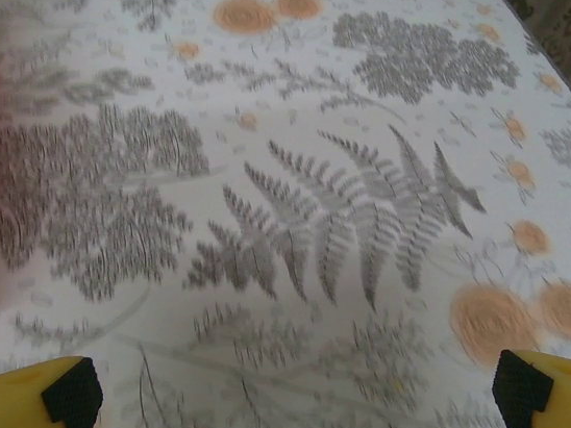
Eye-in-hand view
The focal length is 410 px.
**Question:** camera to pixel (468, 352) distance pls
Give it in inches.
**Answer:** Roughly 7in.

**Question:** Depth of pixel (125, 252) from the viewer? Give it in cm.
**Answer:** Roughly 18cm from the viewpoint.

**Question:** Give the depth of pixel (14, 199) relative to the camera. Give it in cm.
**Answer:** Approximately 18cm.

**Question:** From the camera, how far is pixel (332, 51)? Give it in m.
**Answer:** Pixel (332, 51) sits about 0.26m away.

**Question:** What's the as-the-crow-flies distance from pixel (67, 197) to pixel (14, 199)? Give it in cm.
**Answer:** roughly 2cm

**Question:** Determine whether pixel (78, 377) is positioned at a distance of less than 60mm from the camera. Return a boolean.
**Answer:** False

